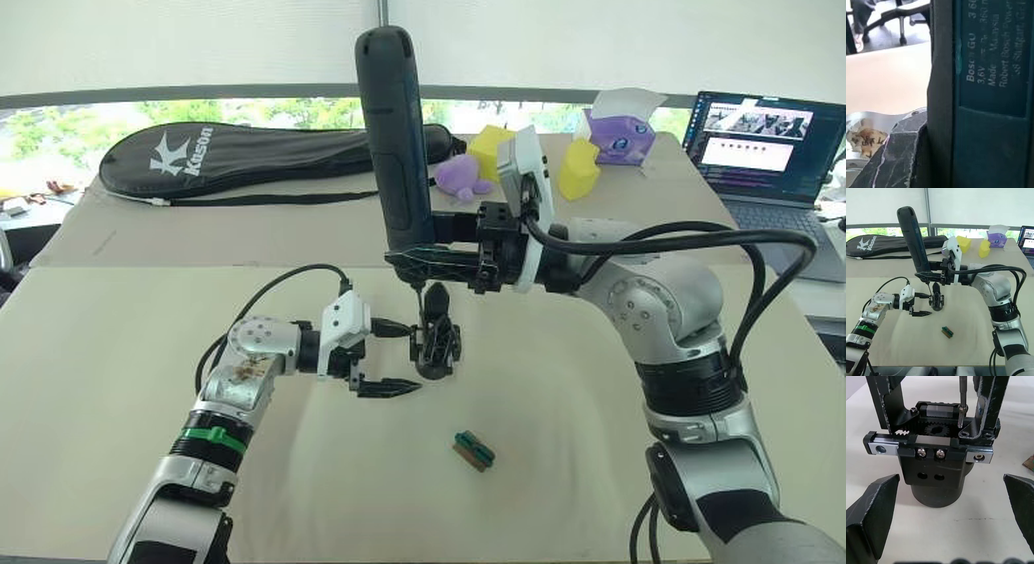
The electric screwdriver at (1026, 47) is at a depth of 60 millimetres.
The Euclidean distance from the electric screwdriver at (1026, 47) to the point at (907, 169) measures 29 millimetres.
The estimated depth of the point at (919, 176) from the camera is 71 millimetres.
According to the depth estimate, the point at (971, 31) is 63 millimetres from the camera.
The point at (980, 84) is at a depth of 65 millimetres.
